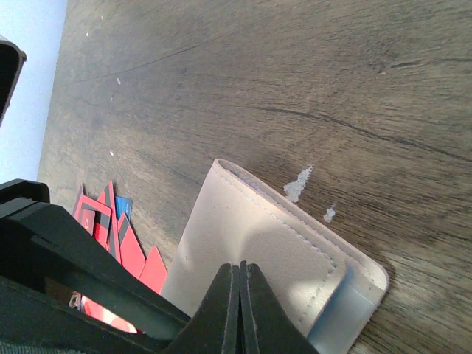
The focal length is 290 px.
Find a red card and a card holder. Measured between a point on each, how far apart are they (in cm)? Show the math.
Red card: at (133, 259), depth ≈ 20.3 cm
Card holder: at (318, 276), depth ≈ 8.0 cm
Gap in the image plane ≈ 10.0 cm
Depth gap = 20.3 - 8.0 = 12.3 cm
Distance = √(gap in the image plane² + depth gap²) = √(10.0² + 12.3²) = 15.9 cm
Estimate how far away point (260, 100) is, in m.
0.129
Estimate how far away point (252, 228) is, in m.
0.100
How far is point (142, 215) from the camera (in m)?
0.203
